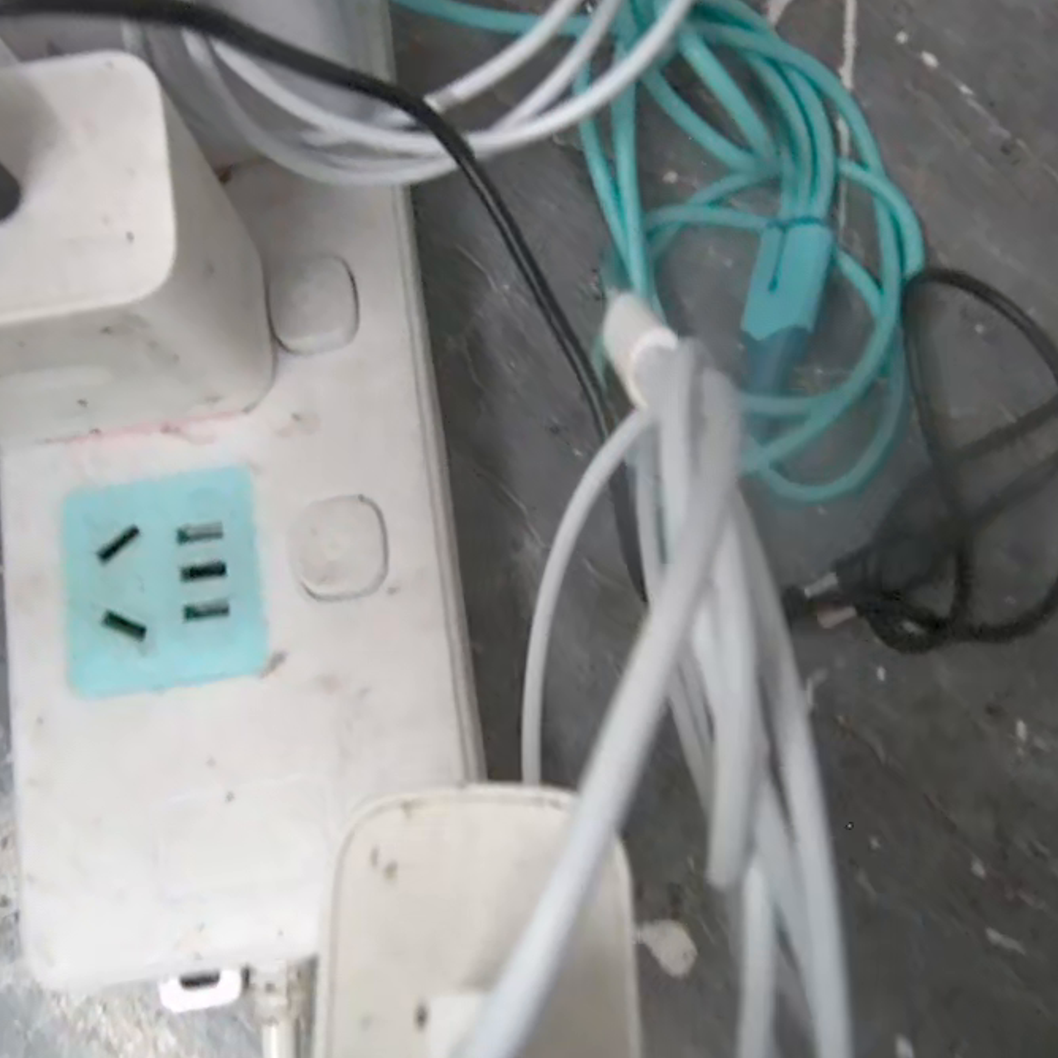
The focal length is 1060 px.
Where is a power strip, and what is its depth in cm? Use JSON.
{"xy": [187, 792], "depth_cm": 17.6}
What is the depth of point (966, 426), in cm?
21.1
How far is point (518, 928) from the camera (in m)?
0.09
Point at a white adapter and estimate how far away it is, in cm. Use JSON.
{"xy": [81, 317], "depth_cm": 13.6}
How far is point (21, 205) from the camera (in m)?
0.14
